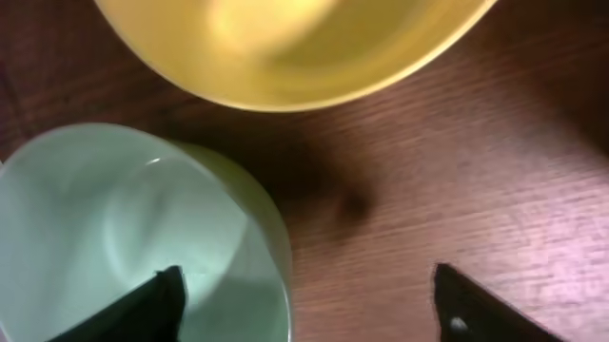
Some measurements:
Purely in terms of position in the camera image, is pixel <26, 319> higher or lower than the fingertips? Lower
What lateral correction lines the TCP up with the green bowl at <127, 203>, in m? Left 0.085m
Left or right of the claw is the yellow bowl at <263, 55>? Left
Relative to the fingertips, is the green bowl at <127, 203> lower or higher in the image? Higher
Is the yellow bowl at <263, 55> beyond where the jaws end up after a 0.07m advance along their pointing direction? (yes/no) No
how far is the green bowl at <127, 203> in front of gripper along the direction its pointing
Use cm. 5.7cm
